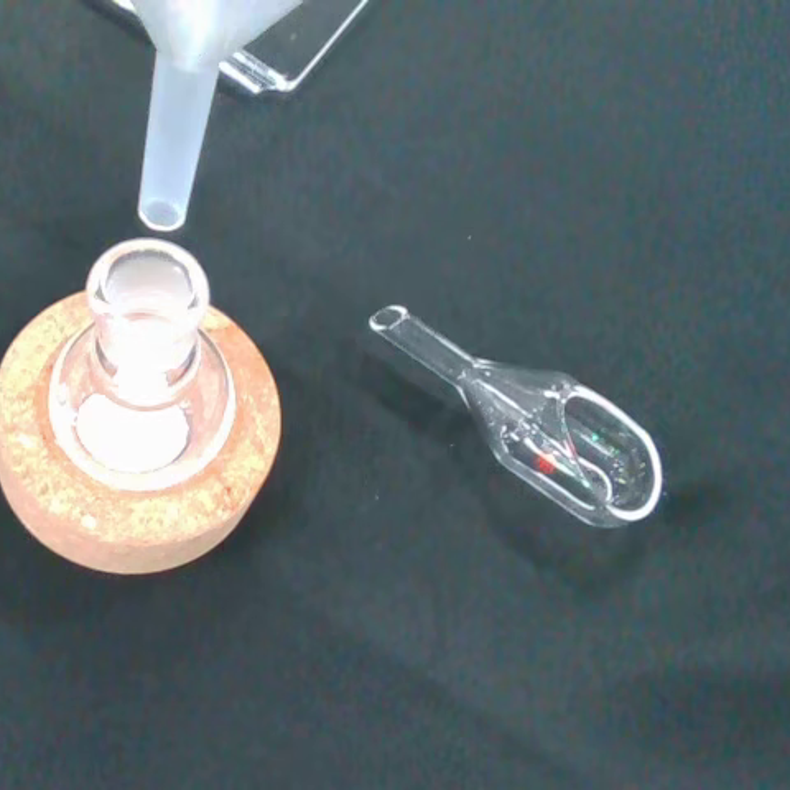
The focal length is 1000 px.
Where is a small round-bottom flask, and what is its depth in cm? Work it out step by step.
Pixel: (135, 404)
Edge pixels: (25, 525), (238, 326)
Size in pixels = √((238 − 25)² + (525 − 326)²) = 291 px
Real size ≈ 8.1 cm
Distance from the camera = focal length × real size / size in pixels = 1000 × 8.1 / 291 = 27.8 cm
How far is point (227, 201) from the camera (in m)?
0.35
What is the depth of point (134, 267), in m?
0.23
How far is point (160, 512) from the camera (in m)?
0.26
